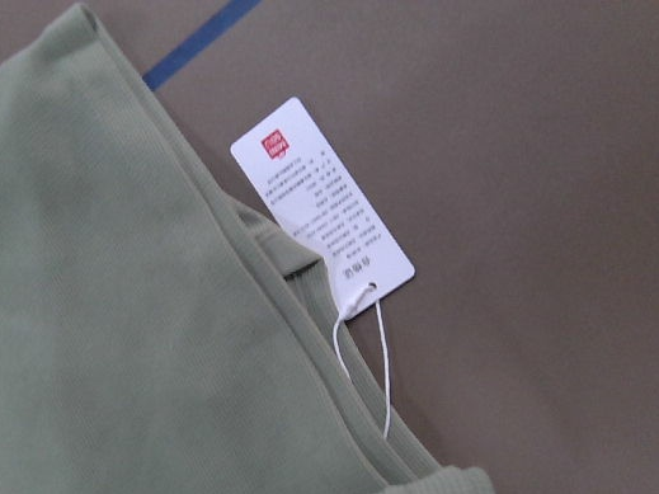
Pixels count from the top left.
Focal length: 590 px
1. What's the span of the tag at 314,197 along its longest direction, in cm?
10.0 centimeters
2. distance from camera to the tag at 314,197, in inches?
10.8 inches
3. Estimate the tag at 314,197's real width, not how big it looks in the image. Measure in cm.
3.9 centimeters
